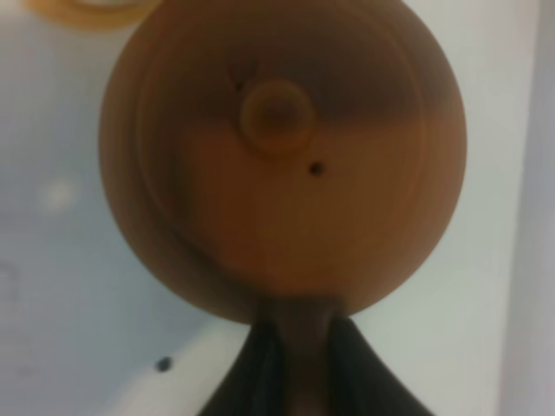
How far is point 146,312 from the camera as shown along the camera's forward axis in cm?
20.7

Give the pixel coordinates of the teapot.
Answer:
(283,157)

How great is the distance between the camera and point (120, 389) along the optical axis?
207mm

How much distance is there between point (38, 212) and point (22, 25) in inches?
2.21

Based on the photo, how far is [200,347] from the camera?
231 mm

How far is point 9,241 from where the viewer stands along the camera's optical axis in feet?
0.54

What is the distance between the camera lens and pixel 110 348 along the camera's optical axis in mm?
200

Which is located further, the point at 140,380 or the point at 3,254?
the point at 140,380

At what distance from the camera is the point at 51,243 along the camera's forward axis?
0.572 feet

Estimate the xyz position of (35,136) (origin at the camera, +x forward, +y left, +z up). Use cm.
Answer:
(16.2, 7.4, 2.2)

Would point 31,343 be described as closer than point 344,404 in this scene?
No

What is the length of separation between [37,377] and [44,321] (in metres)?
0.02

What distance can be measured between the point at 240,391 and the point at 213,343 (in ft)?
0.50

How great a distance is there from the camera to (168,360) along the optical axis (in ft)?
0.72

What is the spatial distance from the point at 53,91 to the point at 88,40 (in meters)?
0.02

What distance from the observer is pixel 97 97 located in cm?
17.2

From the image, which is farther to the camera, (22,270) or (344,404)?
(22,270)

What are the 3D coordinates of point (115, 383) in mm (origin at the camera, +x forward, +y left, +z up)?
(205, 63, -67)
